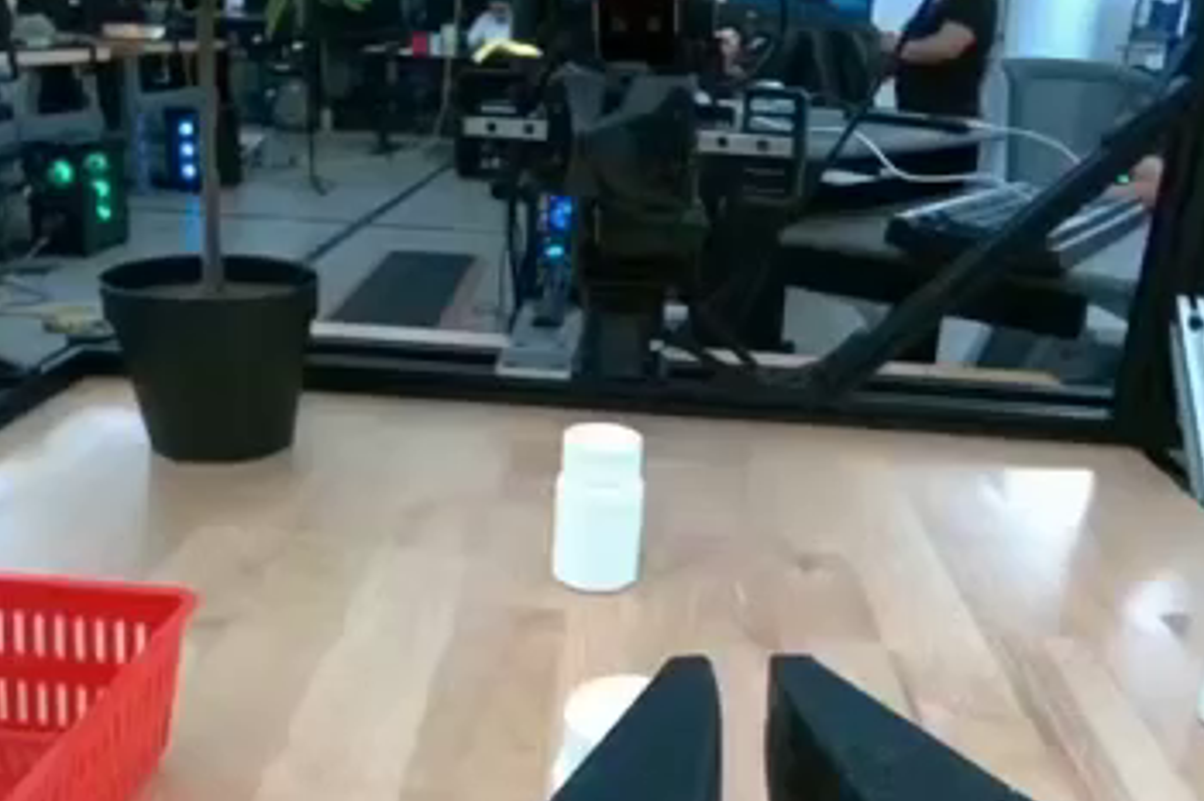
the bottle at pixel (600,465) actual length: 0.08 m
the bottle at pixel (600,465) grip opening: 0.04 m
